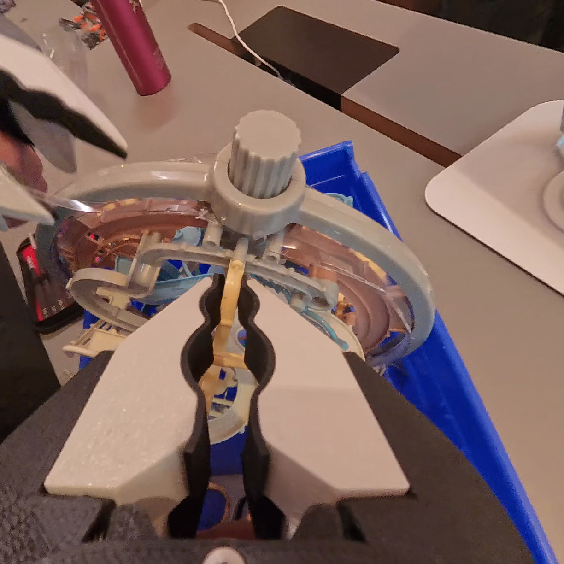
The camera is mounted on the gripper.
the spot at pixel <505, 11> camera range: 83.0 inches.
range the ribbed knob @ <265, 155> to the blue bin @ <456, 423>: 6.5 inches.
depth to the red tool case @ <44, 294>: 15.4 inches.
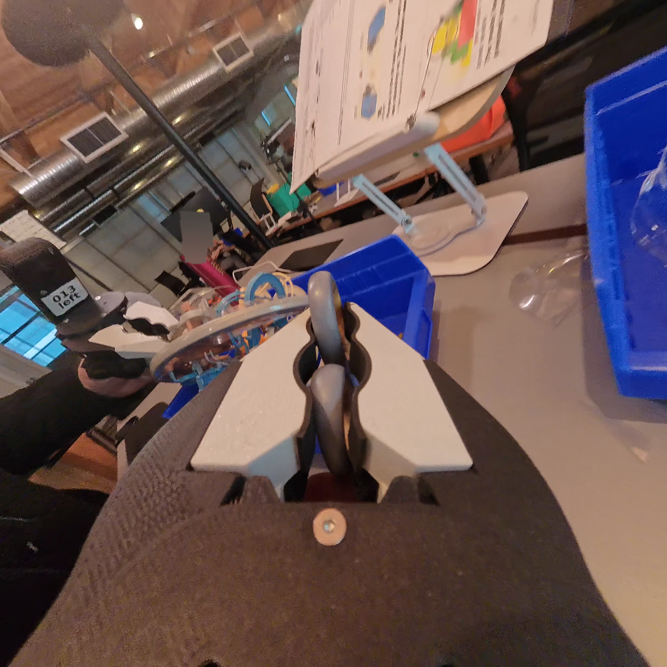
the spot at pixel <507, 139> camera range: 51.0 inches.
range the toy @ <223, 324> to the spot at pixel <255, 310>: 1.1 inches.
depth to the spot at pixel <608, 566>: 5.5 inches.
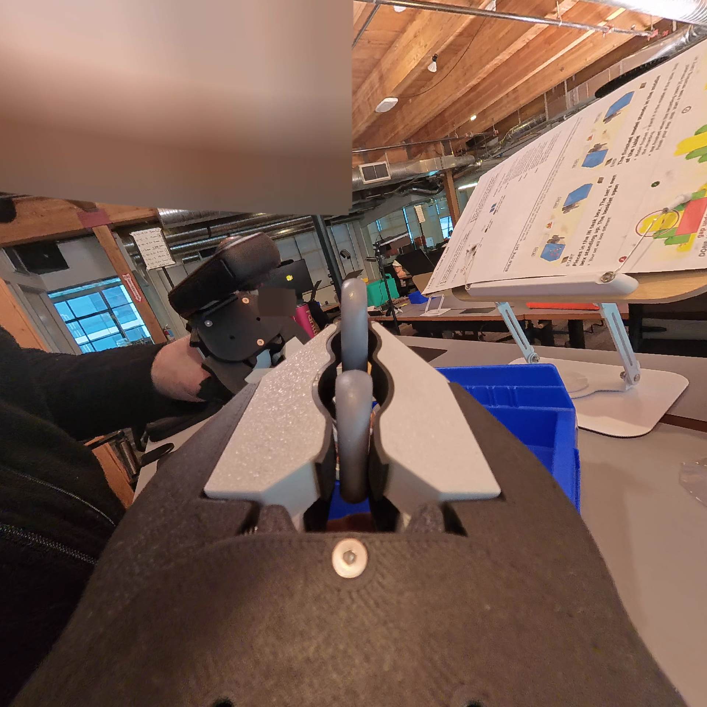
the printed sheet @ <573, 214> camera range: 14.2 inches.
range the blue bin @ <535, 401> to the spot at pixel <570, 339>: 77.9 inches.
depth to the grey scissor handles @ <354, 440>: 3.6 inches.
